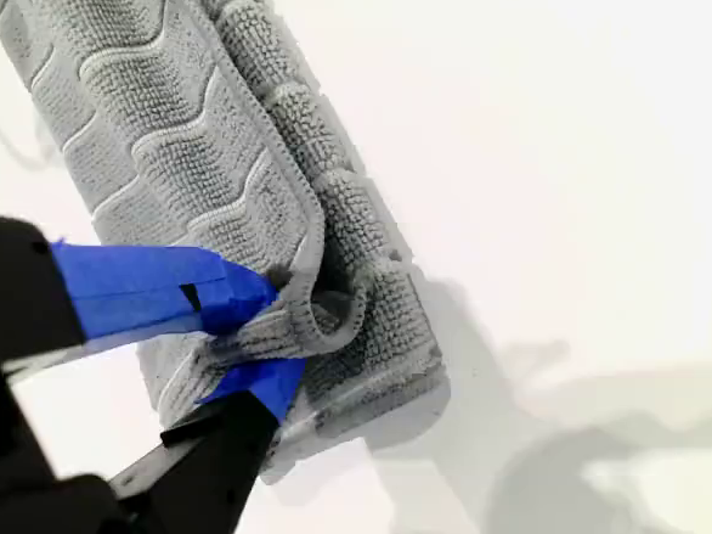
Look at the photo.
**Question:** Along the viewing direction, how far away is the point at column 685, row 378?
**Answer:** Around 12.2cm

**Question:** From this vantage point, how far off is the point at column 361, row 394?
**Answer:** Around 14.1cm

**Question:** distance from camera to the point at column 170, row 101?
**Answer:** Around 15.5cm

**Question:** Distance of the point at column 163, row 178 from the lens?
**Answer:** Around 15.2cm

